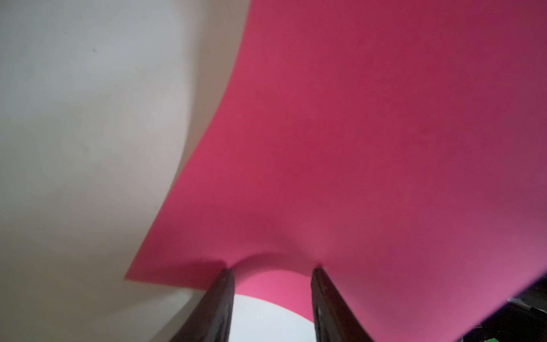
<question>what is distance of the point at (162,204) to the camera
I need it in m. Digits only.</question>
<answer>0.077</answer>
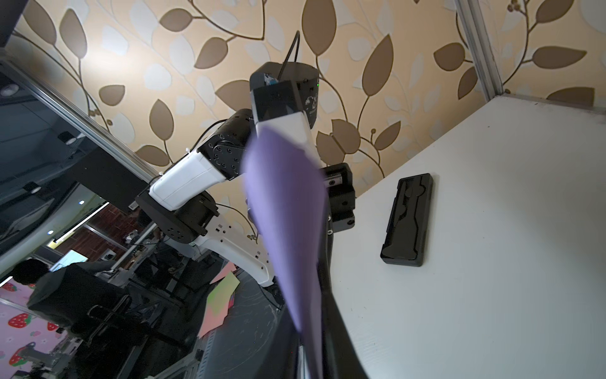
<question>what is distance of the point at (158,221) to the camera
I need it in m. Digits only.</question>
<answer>0.401</answer>
